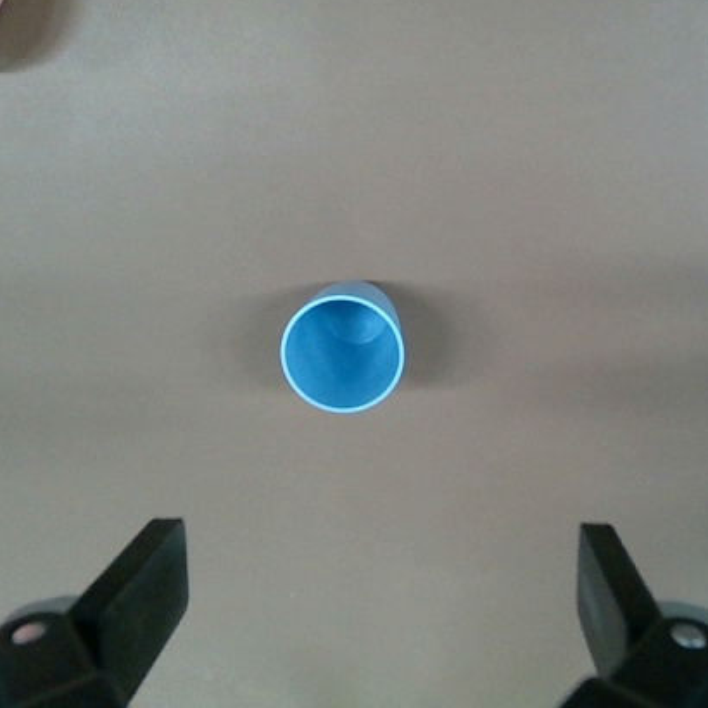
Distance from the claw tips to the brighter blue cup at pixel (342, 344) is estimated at 36 cm.
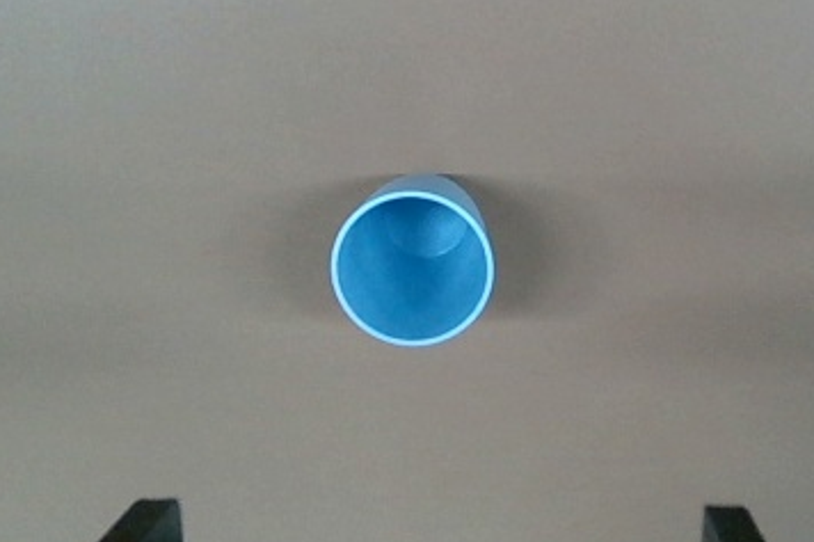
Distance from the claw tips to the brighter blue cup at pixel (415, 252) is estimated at 37 cm.
